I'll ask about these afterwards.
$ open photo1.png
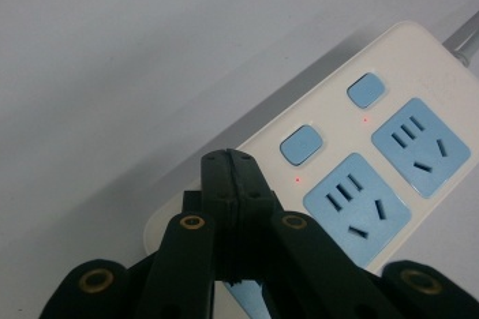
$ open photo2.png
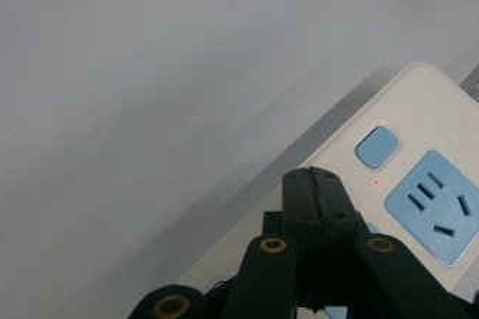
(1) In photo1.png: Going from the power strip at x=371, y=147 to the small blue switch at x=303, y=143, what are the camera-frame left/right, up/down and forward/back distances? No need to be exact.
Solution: Left by 30 millimetres, up by 2 millimetres, back by 2 millimetres.
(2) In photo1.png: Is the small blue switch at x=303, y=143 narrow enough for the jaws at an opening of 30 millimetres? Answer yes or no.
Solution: Yes.
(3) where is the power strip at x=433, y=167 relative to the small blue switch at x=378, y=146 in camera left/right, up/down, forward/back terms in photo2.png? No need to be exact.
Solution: Right by 22 millimetres, down by 9 millimetres, back by 0 millimetres.
